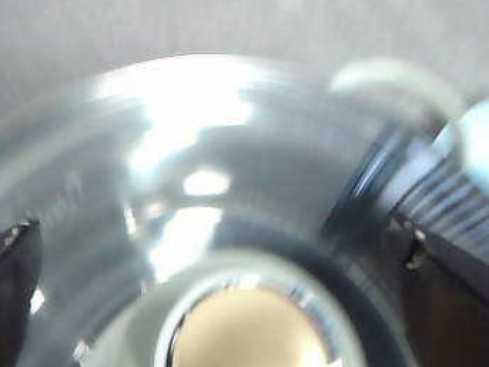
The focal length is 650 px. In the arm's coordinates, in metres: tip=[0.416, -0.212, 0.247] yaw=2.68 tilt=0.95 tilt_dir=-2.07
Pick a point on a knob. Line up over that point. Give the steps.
Knob: pixel (250, 360)
Going straight down, the gripper lands at: (207, 300)
Error right in the picture ≈ 0.010 m
Error up in the picture ≈ -0.014 m
Picture right, in the arm's axes = (cos(yaw), sin(yaw)) = (cos(2.68), sin(2.68)) = (-0.895, 0.445)
Picture up, in the arm's axes = (-sin(yaw), cos(yaw)) = (-0.445, -0.895)
Move = error right × picture right + error up × picture up = 0.010 × (-0.895, 0.445) + (-0.014) × (-0.445, -0.895) = (-0.003, 0.017) m
Target = tip + move = (0.416, -0.212) + (-0.003, 0.017) = (0.413, -0.195) m
Distance to move = √((-0.003)² + 0.017²) = 0.017 m
Lined up already (within 0.02 m)? 0.017 < 0.02, so yes
